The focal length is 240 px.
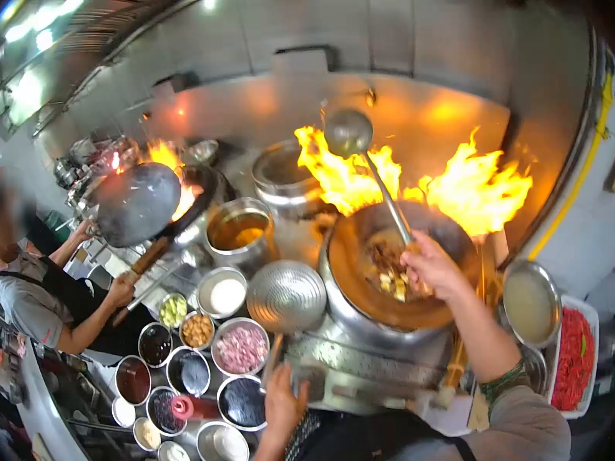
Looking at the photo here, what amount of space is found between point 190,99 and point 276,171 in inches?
46.13

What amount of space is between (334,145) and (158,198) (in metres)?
0.83

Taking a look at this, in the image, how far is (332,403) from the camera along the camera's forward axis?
512mm

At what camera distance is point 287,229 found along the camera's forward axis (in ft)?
3.27

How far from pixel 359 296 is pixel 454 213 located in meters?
0.43

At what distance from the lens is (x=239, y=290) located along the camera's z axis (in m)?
0.71

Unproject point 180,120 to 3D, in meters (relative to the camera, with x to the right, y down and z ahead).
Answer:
(-1.039, -0.911, 1.596)

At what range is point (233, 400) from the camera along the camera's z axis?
49.7 cm

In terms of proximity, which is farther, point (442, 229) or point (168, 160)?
point (168, 160)

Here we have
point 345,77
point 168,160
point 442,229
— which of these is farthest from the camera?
point 345,77

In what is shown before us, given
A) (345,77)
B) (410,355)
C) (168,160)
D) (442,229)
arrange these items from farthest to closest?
(345,77) > (168,160) > (442,229) > (410,355)

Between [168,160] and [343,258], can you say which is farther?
[168,160]

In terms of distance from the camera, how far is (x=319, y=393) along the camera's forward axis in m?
0.53

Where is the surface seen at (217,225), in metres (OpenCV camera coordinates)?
(-0.312, -0.018, 0.780)

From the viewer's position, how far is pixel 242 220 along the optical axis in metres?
0.82

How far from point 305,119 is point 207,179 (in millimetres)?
1399

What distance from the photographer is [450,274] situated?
0.33m

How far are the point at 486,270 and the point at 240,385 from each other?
2.991 ft

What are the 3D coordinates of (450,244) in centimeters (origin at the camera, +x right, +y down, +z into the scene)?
(42.8, 4.1, 61.5)

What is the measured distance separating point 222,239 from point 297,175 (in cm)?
51.7

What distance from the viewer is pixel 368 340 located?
65.0 cm

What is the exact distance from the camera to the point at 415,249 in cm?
39.9
